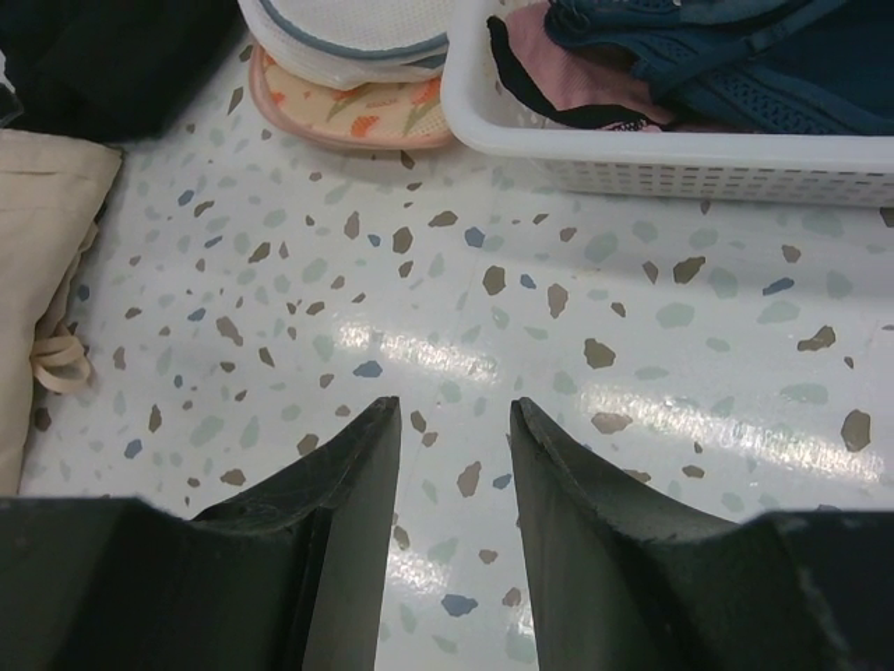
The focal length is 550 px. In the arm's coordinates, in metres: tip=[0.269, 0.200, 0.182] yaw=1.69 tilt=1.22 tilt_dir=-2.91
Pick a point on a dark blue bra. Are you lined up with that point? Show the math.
Dark blue bra: pixel (771, 66)
Where the gripper would land if it went straight down: (548, 470)
Offset right in the image ≈ 0.121 m
Offset up in the image ≈ 0.159 m
Image right, in the arm's axes = (cos(yaw), sin(yaw)) = (cos(1.69), sin(1.69)) = (-0.119, 0.993)
Image up, in the arm's axes = (-sin(yaw), cos(yaw)) = (-0.993, -0.119)
Move = offset right × image right + offset up × image up = 0.121 × (-0.119, 0.993) + 0.159 × (-0.993, -0.119) = (-0.172, 0.101) m
Goal = tip + move = (0.269, 0.200) + (-0.172, 0.101) = (0.097, 0.301) m
Distance to move = √((-0.172)² + 0.101²) = 0.199 m
Lined up (within 0.02 m)? 0.199 ≥ 0.02, so no
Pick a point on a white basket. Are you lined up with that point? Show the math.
White basket: pixel (784, 168)
Where the gripper would land if it went straight down: (548, 470)
Offset right in the image ≈ 0.110 m
Offset up in the image ≈ 0.097 m
Image right, in the arm's axes = (cos(yaw), sin(yaw)) = (cos(1.69), sin(1.69)) = (-0.119, 0.993)
Image up, in the arm's axes = (-sin(yaw), cos(yaw)) = (-0.993, -0.119)
Move = offset right × image right + offset up × image up = 0.110 × (-0.119, 0.993) + 0.097 × (-0.993, -0.119) = (-0.109, 0.098) m
Goal = tip + move = (0.269, 0.200) + (-0.109, 0.098) = (0.160, 0.298) m
Distance to move = √((-0.109)² + 0.098²) = 0.147 m
Lined up (within 0.02 m)? 0.147 ≥ 0.02, so no
